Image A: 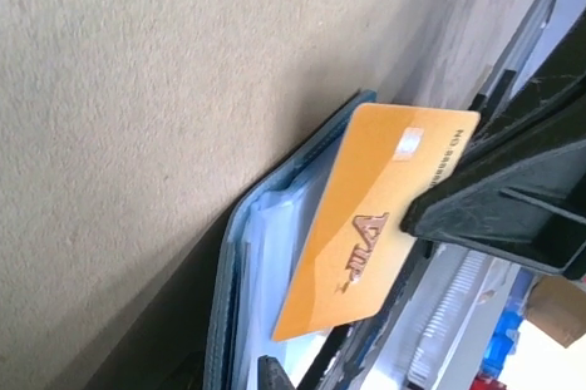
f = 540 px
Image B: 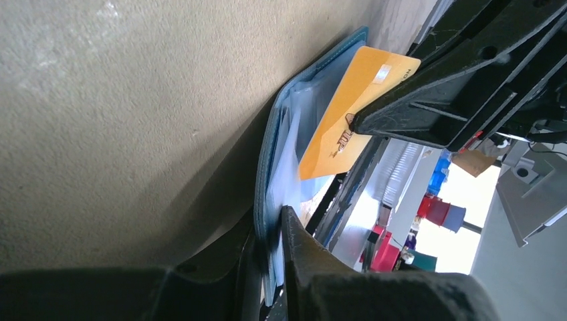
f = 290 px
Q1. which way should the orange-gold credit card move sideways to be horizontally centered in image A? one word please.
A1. left

